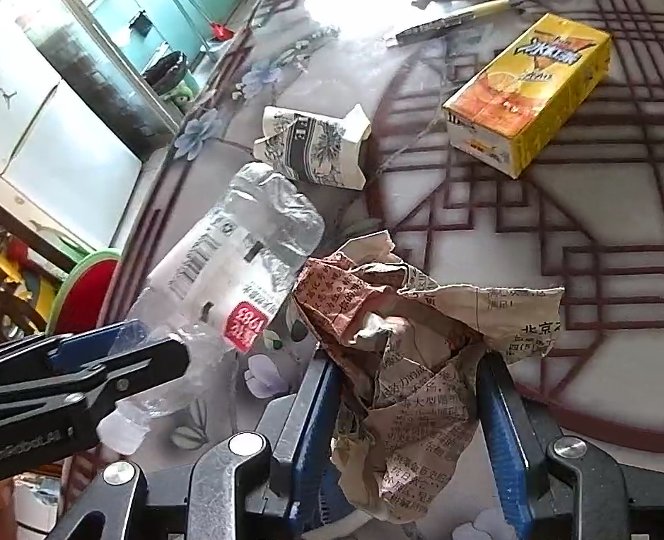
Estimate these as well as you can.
<question>Check which of the spot at (167, 363) and the spot at (155, 137) is farther from the camera.
(1) the spot at (167, 363)
(2) the spot at (155, 137)</question>
<answer>(2) the spot at (155, 137)</answer>
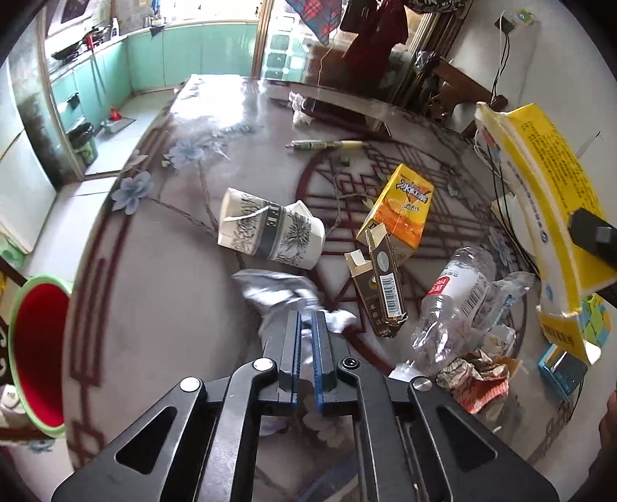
<question>Check which of the spot at (278, 111) and the spot at (256, 265) is farther from the camera.
(1) the spot at (256, 265)
(2) the spot at (278, 111)</question>
<answer>(2) the spot at (278, 111)</answer>
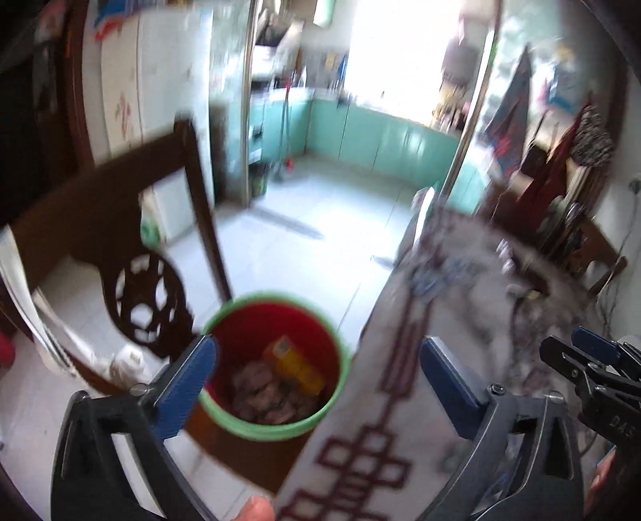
<question>Check which of the spot at (505, 188) and the spot at (410, 245) is farther from the camera.
(1) the spot at (505, 188)
(2) the spot at (410, 245)</question>
<answer>(1) the spot at (505, 188)</answer>
